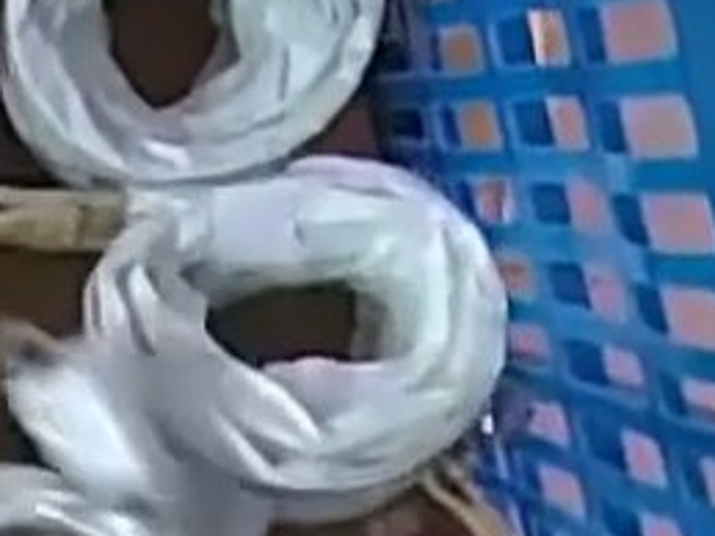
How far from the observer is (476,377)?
1.788 ft

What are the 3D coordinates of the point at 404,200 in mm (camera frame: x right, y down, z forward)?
(12, -18, 544)

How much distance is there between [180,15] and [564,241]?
0.442ft

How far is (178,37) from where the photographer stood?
0.587m

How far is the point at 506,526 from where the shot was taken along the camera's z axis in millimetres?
572

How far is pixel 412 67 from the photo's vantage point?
575mm

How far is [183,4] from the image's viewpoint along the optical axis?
0.586 metres

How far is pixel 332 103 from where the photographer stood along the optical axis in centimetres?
52.1

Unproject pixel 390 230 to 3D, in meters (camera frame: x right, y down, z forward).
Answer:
(0.009, -0.010, 0.547)

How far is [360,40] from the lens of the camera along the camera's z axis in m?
0.521

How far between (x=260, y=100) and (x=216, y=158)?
0.023 meters

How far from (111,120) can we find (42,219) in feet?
0.153

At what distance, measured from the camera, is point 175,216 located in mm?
534

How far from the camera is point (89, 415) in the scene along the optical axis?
1.619 ft

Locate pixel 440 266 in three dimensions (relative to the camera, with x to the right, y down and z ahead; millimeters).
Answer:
(22, 0, 551)
